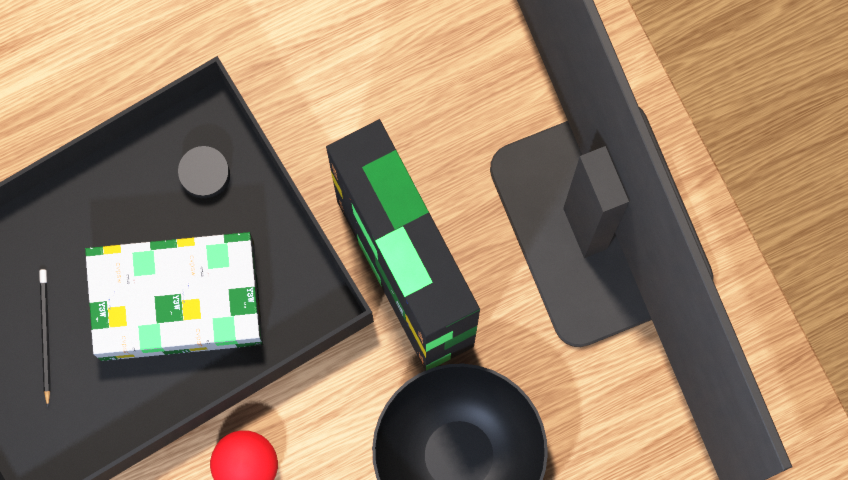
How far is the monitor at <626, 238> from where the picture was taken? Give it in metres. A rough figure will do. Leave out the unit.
2.3

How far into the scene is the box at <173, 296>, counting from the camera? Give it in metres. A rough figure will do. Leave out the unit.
2.4

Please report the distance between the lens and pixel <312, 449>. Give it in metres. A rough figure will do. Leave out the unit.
2.4

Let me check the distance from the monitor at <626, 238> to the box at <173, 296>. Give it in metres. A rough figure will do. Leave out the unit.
0.5

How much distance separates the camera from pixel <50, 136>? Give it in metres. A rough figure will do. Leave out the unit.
2.5

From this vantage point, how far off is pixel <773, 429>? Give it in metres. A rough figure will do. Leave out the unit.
2.0

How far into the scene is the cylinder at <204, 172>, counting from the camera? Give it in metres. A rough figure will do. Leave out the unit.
2.4

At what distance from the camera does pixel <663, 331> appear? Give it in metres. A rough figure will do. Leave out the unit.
2.3

